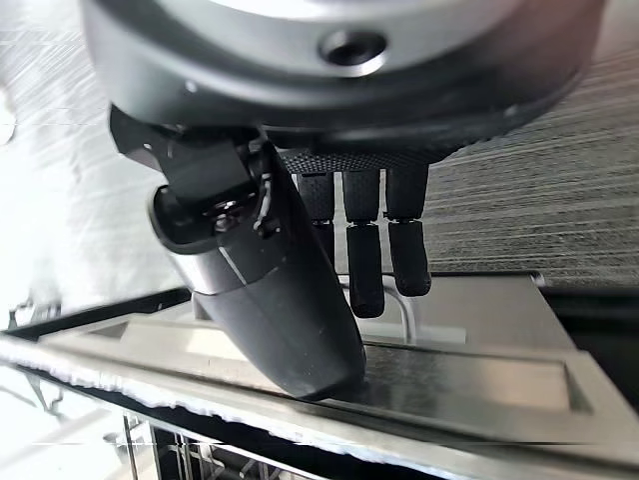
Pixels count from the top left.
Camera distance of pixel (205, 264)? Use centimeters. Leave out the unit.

5.8

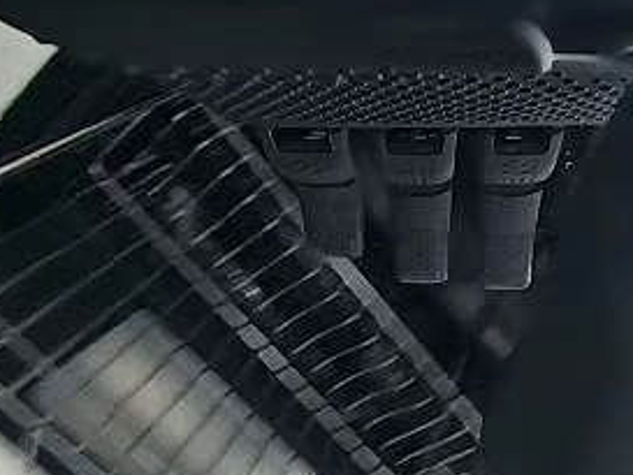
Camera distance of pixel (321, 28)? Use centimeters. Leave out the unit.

6.3

